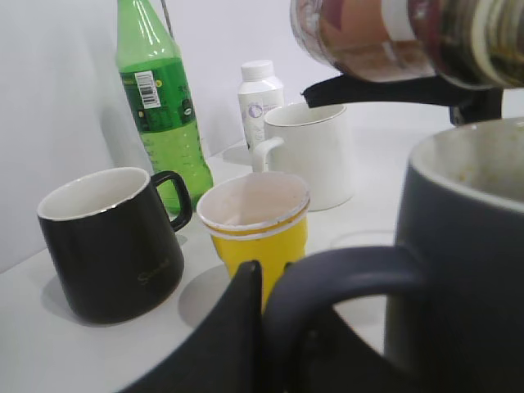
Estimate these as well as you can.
| true distance the white mug at 310,151 to the green bottle at 160,99 | 5.9 in |
| the black mug at 106,241 width, estimated | 4.5 in |
| range to the green bottle at 160,99 | 15.1 in |
